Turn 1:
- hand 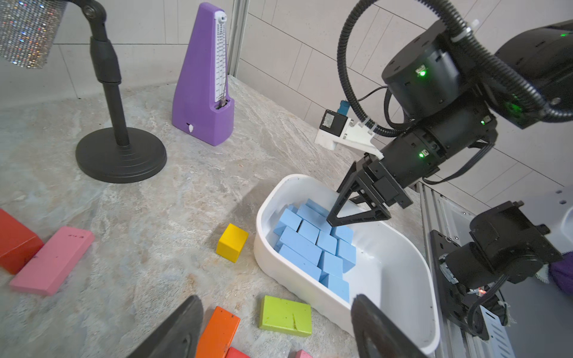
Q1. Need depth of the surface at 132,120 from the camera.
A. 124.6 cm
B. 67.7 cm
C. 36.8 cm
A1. C

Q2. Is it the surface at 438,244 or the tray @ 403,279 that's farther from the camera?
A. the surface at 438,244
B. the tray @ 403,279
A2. A

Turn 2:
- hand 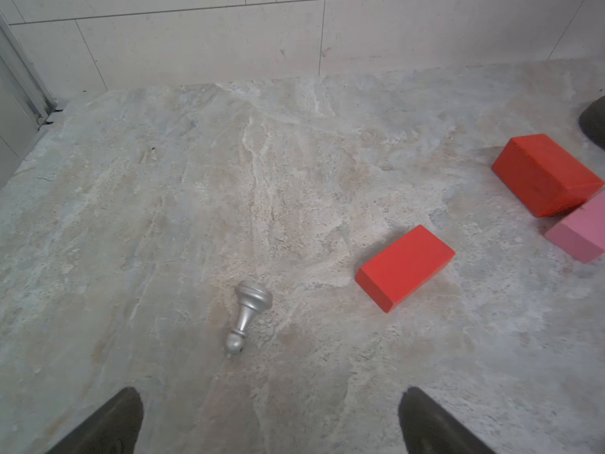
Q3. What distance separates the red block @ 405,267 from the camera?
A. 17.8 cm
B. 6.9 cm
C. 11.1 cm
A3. A

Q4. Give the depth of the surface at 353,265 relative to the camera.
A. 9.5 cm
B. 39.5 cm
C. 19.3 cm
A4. C

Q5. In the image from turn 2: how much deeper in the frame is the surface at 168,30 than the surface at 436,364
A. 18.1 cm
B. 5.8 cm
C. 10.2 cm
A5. A

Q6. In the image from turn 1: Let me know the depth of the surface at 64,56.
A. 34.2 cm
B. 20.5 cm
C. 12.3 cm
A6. A

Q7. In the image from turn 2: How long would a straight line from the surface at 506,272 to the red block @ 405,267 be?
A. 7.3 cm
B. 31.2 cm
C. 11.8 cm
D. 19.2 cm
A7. A

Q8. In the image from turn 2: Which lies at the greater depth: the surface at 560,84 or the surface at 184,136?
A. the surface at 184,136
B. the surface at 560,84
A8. B

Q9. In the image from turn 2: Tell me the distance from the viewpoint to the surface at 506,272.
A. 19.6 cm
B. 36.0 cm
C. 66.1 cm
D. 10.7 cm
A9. A

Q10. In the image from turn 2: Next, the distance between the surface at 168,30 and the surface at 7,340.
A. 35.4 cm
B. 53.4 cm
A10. A

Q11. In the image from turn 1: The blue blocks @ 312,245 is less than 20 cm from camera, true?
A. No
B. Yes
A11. A

